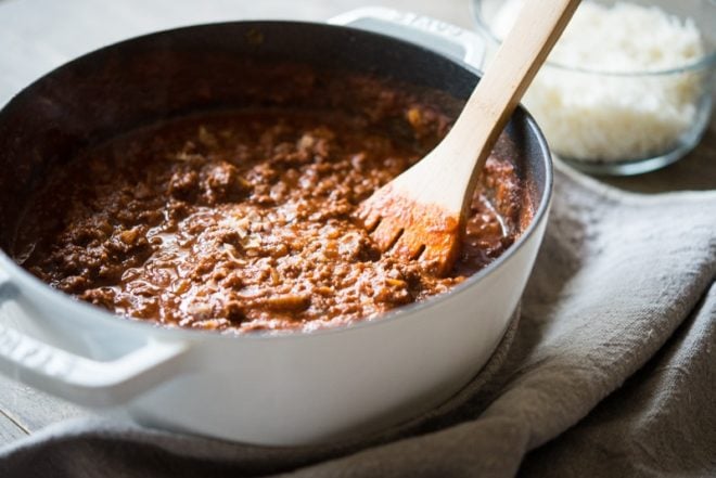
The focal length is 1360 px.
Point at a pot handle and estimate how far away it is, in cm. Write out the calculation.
Location: (419, 31)
Opposite edges: (330, 18), (486, 50)
Span in pixels = sqrt((486 - 330)^2 + (50 - 18)^2) = 159 px
Actual span: about 9.0 cm
Depth = focal length * actual span / span in pixels = 1360 * 9.0 / 159 = 77.0 cm
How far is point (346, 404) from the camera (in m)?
0.588
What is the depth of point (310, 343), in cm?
55.3
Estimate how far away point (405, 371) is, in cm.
58.7
